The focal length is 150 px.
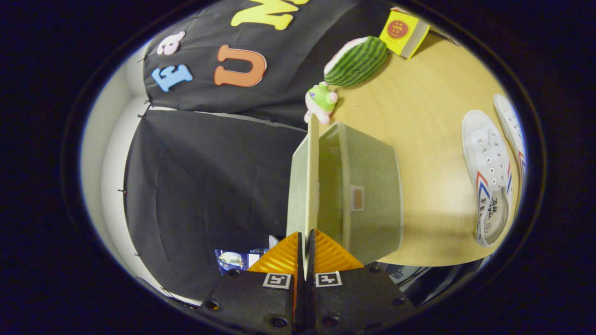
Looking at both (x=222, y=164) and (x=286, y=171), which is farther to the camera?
(x=286, y=171)

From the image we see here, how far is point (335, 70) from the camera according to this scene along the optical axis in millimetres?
372

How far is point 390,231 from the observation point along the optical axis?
22.0 cm

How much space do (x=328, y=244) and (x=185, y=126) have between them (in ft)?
3.892

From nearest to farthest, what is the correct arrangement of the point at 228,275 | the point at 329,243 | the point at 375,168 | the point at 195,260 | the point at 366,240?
the point at 228,275 → the point at 329,243 → the point at 366,240 → the point at 375,168 → the point at 195,260

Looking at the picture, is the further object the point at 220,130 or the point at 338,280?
the point at 220,130

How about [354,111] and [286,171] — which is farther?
[286,171]

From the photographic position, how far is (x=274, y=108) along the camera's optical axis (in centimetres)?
95.5

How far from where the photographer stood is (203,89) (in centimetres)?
71.6

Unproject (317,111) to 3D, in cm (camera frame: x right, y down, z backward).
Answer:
(6.0, -29.0, -57.3)

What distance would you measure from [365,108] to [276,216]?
923 mm

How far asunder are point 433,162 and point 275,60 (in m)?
0.819

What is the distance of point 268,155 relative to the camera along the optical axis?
1.032m

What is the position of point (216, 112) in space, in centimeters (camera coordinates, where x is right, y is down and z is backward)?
(-66.6, -54.3, -95.6)

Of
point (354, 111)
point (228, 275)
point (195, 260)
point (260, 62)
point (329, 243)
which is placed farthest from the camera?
point (195, 260)

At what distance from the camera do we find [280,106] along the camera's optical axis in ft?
3.073

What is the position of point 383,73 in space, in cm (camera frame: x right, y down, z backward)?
(26.3, -37.2, -33.8)

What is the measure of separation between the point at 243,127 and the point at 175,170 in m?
0.602

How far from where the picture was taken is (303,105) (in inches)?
36.08

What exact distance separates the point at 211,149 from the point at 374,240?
103.8 centimetres

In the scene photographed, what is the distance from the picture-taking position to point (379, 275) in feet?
0.190

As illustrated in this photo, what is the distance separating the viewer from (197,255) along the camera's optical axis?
747 millimetres

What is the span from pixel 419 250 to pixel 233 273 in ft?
0.996
